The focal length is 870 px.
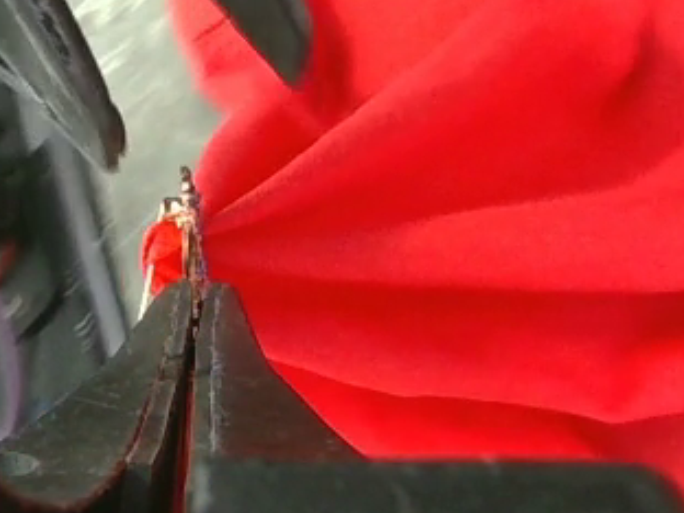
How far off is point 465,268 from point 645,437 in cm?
6.7

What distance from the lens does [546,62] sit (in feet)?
0.828

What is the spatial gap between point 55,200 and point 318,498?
0.525 meters

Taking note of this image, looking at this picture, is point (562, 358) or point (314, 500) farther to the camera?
point (562, 358)

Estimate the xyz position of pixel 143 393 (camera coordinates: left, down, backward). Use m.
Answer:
(0.022, 0.015, -0.093)

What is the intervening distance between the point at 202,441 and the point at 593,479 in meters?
0.051

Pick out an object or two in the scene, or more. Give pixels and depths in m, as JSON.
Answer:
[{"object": "garment", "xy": [564, 112], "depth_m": 0.262}]

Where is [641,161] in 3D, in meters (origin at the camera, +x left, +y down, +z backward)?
(-0.086, -0.028, -0.260)

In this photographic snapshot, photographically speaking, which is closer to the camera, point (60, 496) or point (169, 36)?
point (60, 496)

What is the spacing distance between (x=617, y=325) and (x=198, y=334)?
0.529 feet

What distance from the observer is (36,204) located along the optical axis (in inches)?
21.17

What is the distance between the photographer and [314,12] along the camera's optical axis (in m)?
0.378

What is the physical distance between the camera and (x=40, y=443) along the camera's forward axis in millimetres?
78

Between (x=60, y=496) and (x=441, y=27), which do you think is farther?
(x=441, y=27)

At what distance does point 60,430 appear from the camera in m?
0.083

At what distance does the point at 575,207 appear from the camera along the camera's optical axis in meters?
0.252

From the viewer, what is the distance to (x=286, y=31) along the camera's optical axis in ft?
0.496

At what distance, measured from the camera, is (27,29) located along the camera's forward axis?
5.12 inches
